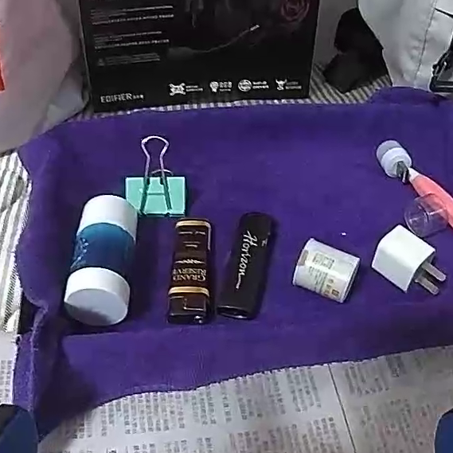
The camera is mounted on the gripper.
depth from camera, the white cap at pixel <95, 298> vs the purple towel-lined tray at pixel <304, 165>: closer
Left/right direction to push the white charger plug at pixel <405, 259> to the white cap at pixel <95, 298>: left.
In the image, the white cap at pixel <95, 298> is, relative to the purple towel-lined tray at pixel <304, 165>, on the left.
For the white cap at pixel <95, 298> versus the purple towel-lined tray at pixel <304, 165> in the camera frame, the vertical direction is down.
